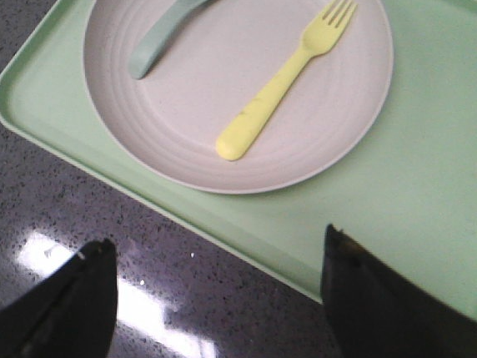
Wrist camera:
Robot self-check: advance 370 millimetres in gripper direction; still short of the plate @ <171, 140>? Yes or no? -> No
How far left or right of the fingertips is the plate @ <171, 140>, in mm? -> Just about 33 millimetres left.
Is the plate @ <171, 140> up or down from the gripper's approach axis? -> Shift down.
